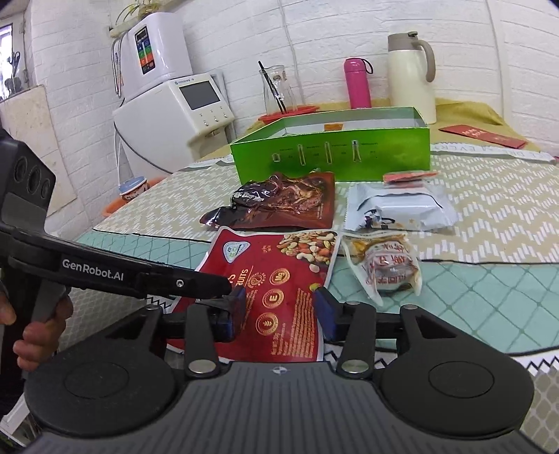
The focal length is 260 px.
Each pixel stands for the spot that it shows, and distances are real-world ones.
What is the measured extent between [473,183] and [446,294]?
7.93 inches

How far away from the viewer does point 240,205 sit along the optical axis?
0.298 meters

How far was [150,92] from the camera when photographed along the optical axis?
28.78 inches

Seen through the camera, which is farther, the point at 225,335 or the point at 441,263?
the point at 441,263

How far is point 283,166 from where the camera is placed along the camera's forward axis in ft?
1.175

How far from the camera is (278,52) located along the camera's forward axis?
735mm

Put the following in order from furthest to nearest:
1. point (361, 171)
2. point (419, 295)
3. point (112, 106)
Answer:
point (112, 106) → point (361, 171) → point (419, 295)

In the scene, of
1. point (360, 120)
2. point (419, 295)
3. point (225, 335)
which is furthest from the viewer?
point (360, 120)

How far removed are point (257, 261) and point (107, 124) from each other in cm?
115.7

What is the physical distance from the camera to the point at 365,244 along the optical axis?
0.181 meters

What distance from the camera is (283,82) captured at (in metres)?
0.687

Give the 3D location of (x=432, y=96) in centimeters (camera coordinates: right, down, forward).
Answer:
(40.4, -34.8, 54.3)

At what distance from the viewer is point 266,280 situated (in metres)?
0.166

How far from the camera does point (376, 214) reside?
0.707 ft

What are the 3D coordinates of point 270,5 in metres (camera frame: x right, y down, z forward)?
(-0.033, -0.744, 0.638)

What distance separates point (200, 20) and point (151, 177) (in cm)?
67.0

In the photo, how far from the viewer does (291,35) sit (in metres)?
0.684

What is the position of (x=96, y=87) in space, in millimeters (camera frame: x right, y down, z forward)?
(-820, -622, 823)

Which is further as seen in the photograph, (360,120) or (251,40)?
(251,40)

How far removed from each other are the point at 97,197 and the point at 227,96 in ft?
2.279

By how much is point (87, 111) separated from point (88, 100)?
0.054 m

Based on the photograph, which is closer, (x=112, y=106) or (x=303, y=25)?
(x=303, y=25)

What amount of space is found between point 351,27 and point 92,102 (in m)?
1.064
